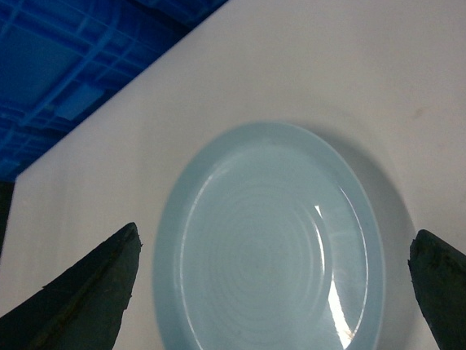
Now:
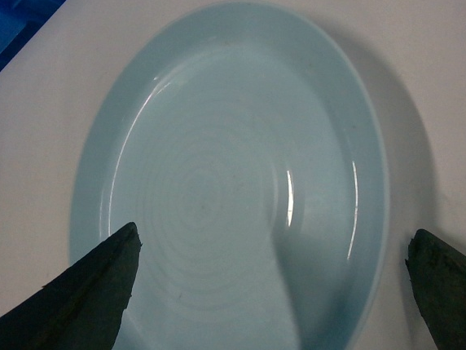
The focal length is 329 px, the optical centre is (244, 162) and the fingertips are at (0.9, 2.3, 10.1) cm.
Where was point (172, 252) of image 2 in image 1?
[233, 299]
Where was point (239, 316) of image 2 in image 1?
out of view
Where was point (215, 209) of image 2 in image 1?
[266, 269]
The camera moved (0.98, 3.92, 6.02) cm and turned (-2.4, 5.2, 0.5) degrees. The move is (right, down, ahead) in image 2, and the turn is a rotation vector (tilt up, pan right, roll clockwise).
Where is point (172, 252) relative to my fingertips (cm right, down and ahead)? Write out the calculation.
In image 1: (233, 299)
Lens distortion: small
Without the rotation = (233, 299) rotated by (2.4, -5.2, -0.5) degrees = (204, 284)
Shift in x = 204 − 172 = 32 px
Pixels from centre = 204 − 244 = -40 px
Depth = (focal length × move right − pixels from centre × move ahead) / shift = (329 × 0.98 − (-40) × 6.02) / 32 = (322.42 − (-240.8)) / 32 = 563.22 / 32 = 17.6 cm
Right of the camera = (x − centre x) × depth / focal length = (172 − 244) × 17.6 / 329 = -3.9 cm
Down from the camera = (y − centre y) × depth / focal length = (252 − 162) × 17.6 / 329 = 4.8 cm
From the fingertips = (right, down, depth) − fingertips = (-3.9, 4.8, 17.6) − (0.9, 2.3, 10.1) = (-4.8, 2.5, 7.5) cm
Between the fingers? no
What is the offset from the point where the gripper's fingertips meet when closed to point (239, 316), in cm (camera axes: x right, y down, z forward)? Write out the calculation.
In image 1: out of view, so can't triangulate
Depth by eye ≈ 13.6 cm
Right of the camera = (x − centre x) × depth / focal length = (239 − 244) × 13.6 / 329 = -0.2 cm
Down from the camera = (y − centre y) × depth / focal length = (316 − 162) × 13.6 / 329 = 6.4 cm
From the fingertips = (right, down, depth) − fingertips = (-0.2, 6.4, 13.6) − (0.9, 2.3, 10.1) = (-1.1, 4.1, 3.5) cm
Between the fingers? no
